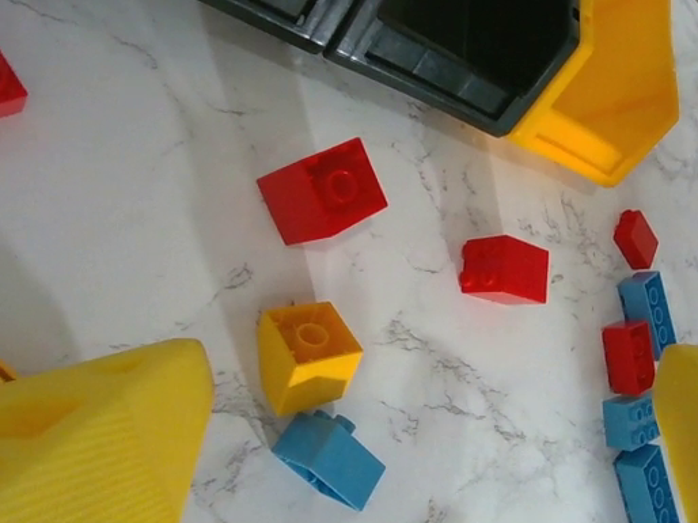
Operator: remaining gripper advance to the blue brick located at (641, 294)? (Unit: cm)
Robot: About 25 cm.
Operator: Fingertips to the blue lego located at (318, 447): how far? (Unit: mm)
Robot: Around 130 mm to the blue lego located at (318, 447).
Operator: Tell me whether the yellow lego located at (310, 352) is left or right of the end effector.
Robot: For the yellow lego located at (310, 352), it's left.
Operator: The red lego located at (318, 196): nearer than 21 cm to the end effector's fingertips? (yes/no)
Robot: yes
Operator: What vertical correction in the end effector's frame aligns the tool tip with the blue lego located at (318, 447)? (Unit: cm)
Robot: The up/down offset of the blue lego located at (318, 447) from the tool axis, in the end effector's frame, is 11 cm down.
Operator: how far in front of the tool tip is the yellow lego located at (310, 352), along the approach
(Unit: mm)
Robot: Around 82 mm to go.
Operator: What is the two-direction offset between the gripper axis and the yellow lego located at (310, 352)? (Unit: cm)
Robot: To line the gripper up with the yellow lego located at (310, 352) in its own frame, it should move 5 cm to the left and 8 cm down.
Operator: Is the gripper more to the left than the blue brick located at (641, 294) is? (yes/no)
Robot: yes
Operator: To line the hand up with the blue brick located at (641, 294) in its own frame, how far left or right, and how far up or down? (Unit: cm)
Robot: Aligning the claw with the blue brick located at (641, 294) in the gripper's frame takes 16 cm to the right and 19 cm down.
